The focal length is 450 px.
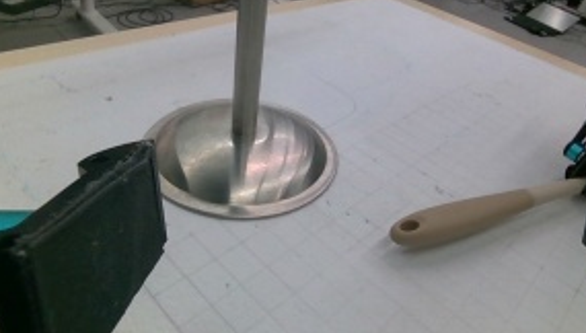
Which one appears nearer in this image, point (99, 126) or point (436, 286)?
point (436, 286)

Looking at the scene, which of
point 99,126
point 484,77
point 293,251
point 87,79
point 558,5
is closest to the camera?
point 293,251

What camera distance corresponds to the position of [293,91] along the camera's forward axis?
0.440m

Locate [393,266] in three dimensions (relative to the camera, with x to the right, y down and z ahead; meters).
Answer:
(0.064, 0.062, 0.280)

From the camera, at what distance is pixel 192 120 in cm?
37.0

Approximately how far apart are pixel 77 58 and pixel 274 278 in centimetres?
31.5

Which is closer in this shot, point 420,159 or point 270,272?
point 270,272

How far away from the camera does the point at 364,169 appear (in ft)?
1.161

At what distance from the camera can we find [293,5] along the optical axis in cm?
64.1

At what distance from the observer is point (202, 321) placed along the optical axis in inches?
9.45

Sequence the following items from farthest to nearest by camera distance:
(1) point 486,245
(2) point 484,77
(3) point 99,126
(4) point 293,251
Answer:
(2) point 484,77
(3) point 99,126
(1) point 486,245
(4) point 293,251

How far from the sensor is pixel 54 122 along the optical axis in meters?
0.359

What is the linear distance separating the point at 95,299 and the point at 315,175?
26.9 centimetres

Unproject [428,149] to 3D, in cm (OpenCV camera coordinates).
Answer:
(12.0, -1.6, 38.6)

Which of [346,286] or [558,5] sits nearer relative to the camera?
[346,286]

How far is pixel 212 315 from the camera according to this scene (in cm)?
24.3

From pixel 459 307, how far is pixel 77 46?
0.429 metres

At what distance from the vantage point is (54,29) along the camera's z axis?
75.03 inches

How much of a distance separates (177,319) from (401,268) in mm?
134

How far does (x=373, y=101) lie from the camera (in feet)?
1.446

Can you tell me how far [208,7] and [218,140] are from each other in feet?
7.216

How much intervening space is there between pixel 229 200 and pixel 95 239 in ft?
0.775

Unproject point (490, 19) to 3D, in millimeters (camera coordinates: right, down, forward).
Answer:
(1336, -994, 2855)
